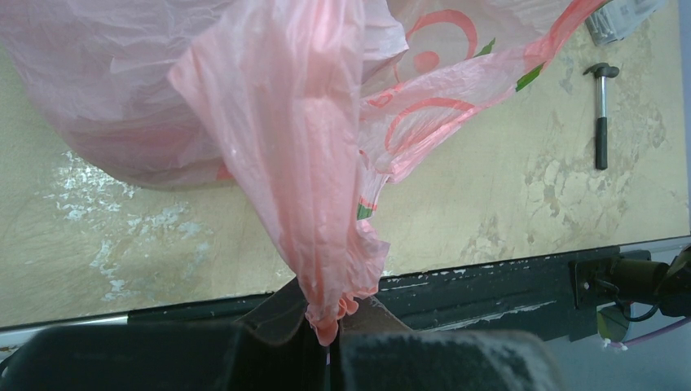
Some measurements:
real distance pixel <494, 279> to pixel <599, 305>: 0.220 m.
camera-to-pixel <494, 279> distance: 0.438 m.
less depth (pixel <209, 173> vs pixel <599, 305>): Pixel <209, 173>.
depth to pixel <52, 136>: 0.257 m.
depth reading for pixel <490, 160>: 0.447 m.
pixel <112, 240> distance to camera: 0.271 m.
